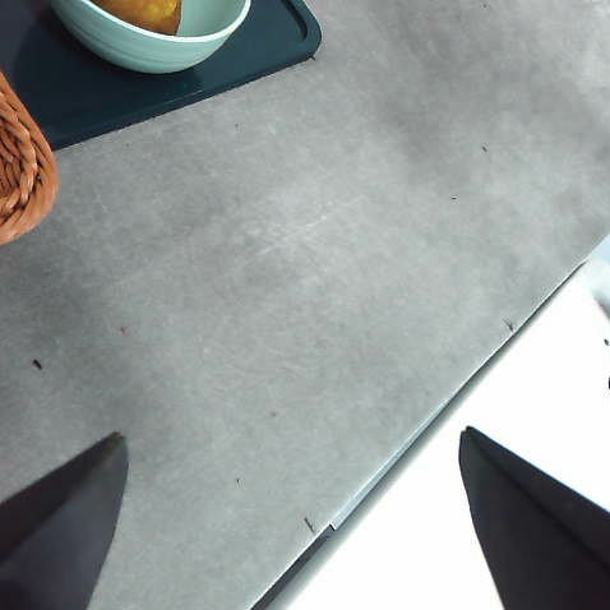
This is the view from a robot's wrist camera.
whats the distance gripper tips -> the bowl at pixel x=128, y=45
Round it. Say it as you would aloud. twenty-seven centimetres
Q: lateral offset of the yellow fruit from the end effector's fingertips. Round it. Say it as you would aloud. eight centimetres to the left
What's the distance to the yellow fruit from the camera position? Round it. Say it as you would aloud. thirty-two centimetres
